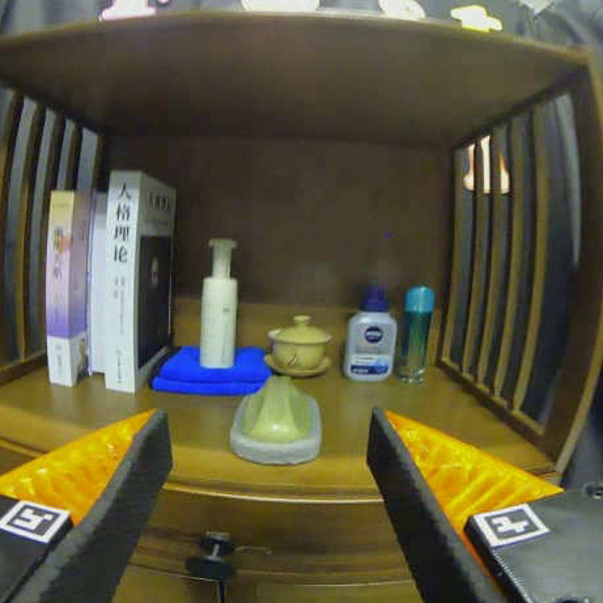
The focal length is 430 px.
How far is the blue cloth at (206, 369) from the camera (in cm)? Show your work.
True size ≈ 12.0 cm
Edge pixels: (160, 369), (269, 371)
Size in the image = √((269 - 160)² + (371 - 369)²) = 109 px
Distance from the camera = focal length × true size / size in the image = 430 × 12.0 / 109 = 47.3 cm
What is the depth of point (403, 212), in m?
0.609
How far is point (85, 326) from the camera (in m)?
0.431
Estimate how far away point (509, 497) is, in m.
0.077
